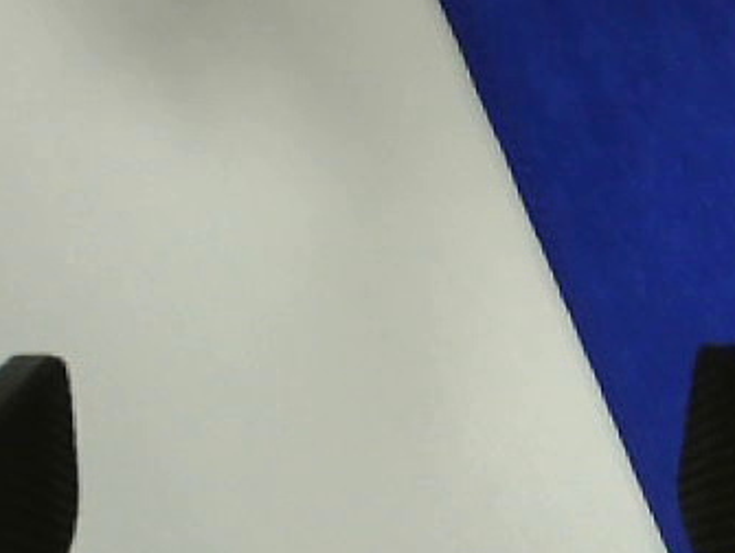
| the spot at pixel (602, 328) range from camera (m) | 0.261 |
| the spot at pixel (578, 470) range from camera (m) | 0.276 |
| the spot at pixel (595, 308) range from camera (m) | 0.259 |
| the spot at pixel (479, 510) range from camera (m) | 0.280 |
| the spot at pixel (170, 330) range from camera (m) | 0.262 |
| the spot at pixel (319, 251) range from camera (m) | 0.255 |
